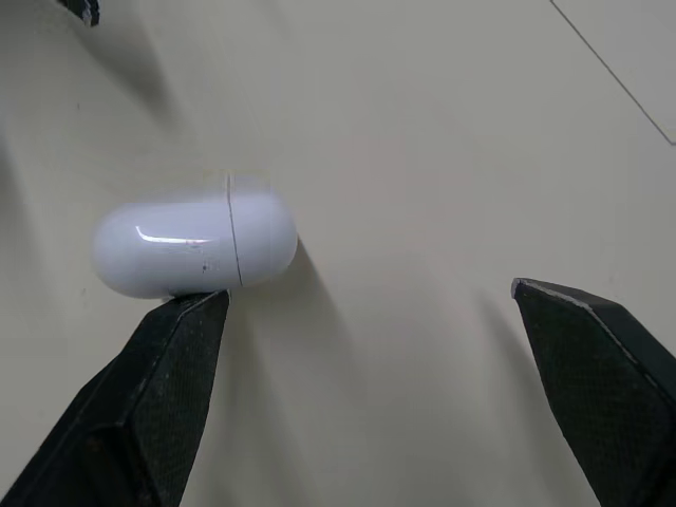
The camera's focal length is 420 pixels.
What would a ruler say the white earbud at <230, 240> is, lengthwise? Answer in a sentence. The longest side of the white earbud at <230, 240> is approximately 4.3 centimeters.
